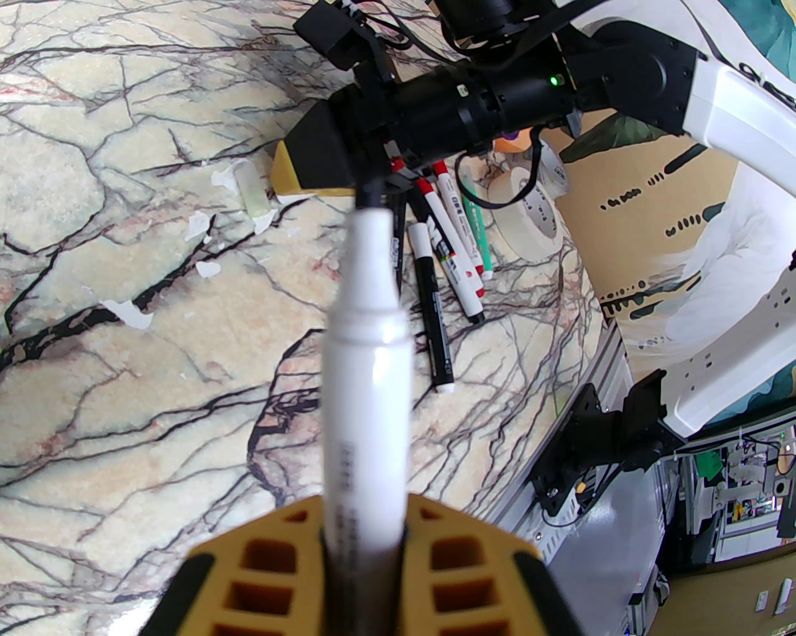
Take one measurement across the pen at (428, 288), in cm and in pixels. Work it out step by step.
Physical size ≈ 14.2 cm
Edges: (418, 223), (445, 392)
Size in pixels = sqrt((445 - 418)^2 + (392 - 223)^2) = 171 px
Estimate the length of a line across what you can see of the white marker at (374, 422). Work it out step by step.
Physical size ≈ 1.3 cm
Edges: (321, 420), (409, 424)
Size in pixels = sqrt((409 - 321)^2 + (424 - 420)^2) = 88 px
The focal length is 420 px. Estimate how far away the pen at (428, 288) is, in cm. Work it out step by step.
Distance from the camera = focal length * physical size / size in pixels = 420 * 14.2 / 171 = 34.9 cm
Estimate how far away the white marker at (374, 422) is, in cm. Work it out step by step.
Distance from the camera = focal length * physical size / size in pixels = 420 * 1.3 / 88 = 6.2 cm
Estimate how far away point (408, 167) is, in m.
0.225
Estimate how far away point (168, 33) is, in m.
0.264
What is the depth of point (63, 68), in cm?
20.0
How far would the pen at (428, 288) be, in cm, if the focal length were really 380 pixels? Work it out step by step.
Distance from the camera = focal length * physical size / size in pixels = 380 * 14.2 / 171 = 31.6 cm
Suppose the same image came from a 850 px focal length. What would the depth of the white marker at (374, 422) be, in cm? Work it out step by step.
Distance from the camera = focal length * physical size / size in pixels = 850 * 1.3 / 88 = 12.6 cm
